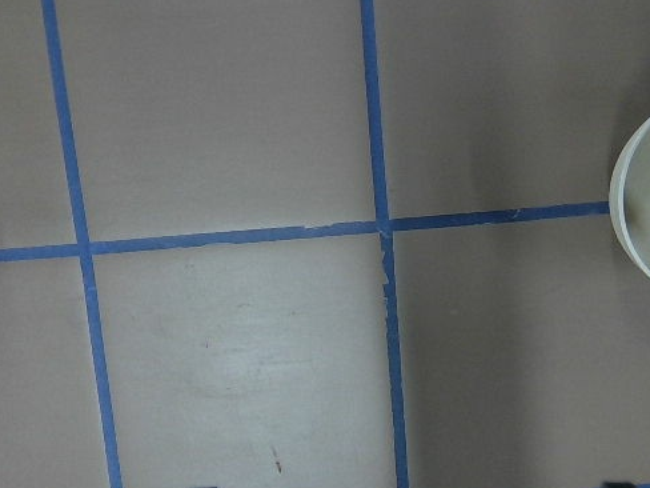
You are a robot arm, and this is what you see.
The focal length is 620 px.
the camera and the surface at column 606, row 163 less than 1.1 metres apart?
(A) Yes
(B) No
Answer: A
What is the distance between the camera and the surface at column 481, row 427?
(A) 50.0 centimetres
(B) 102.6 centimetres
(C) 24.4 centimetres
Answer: A
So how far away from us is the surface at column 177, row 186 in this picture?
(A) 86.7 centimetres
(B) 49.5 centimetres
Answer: B
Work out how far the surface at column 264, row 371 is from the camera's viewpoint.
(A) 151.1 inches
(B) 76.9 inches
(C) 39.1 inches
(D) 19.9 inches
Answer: D
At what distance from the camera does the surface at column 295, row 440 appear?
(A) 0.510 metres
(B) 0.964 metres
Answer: A
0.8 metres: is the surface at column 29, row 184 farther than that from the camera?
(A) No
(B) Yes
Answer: A
